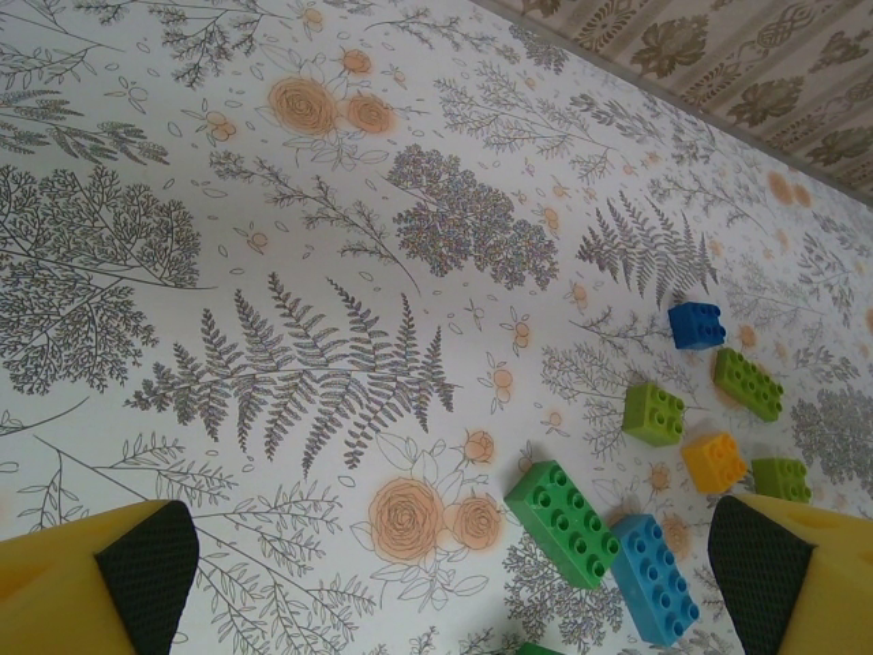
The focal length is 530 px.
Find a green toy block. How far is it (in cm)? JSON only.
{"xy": [565, 526], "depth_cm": 28.3}
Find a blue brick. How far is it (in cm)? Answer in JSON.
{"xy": [652, 586], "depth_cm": 29.9}
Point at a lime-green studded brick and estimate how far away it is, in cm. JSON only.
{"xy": [652, 410], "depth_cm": 34.0}
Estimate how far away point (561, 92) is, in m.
0.429
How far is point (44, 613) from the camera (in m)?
0.061
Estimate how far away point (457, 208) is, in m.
0.341
